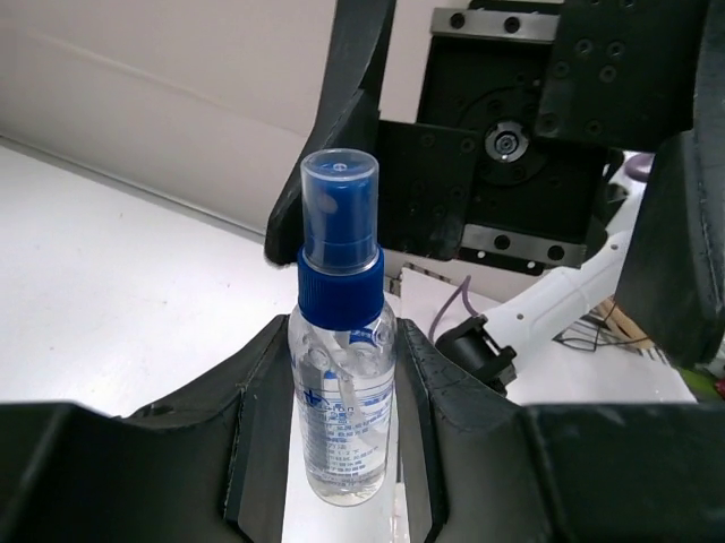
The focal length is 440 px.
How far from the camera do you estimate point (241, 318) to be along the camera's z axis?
55.8 cm

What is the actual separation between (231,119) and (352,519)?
56.1 cm

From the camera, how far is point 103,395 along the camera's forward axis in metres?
0.42

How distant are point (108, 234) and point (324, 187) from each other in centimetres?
58.0

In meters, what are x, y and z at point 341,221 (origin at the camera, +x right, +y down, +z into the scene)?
(-0.005, -0.013, 0.098)

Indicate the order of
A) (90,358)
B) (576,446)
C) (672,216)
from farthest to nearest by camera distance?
(90,358)
(672,216)
(576,446)

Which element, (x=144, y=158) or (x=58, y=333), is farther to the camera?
(x=144, y=158)

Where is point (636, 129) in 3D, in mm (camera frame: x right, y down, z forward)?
(93, -51, 150)

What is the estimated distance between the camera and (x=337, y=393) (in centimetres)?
12.5

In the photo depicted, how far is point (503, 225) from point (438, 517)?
0.13m

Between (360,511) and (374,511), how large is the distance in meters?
0.01

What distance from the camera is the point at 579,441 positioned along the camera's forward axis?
0.03m

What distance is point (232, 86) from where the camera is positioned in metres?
0.64

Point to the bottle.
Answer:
(340,407)

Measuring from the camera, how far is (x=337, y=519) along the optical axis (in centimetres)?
41.6

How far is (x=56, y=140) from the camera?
2.282 feet

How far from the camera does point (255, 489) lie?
0.274 feet

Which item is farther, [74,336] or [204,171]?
[204,171]
